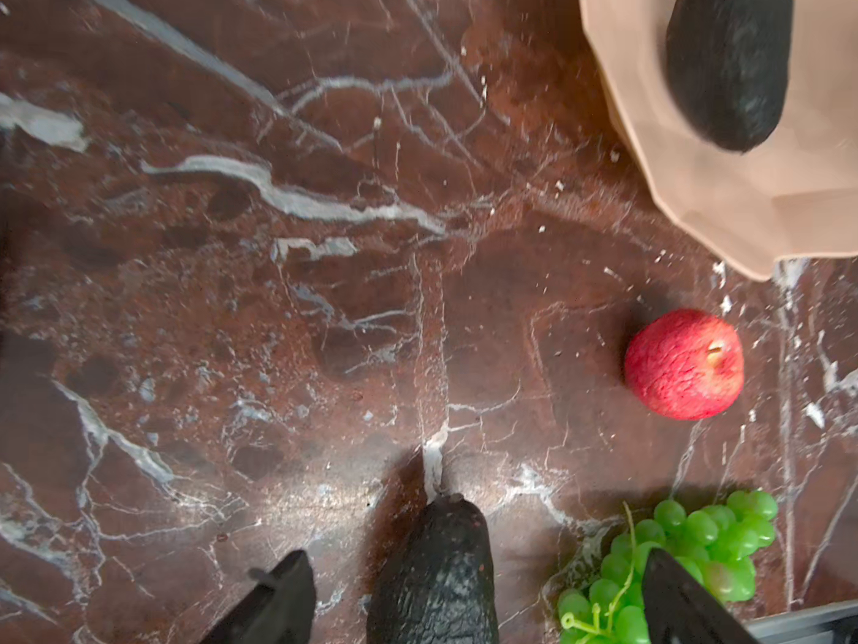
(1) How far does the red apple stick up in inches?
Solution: 2.0 in.
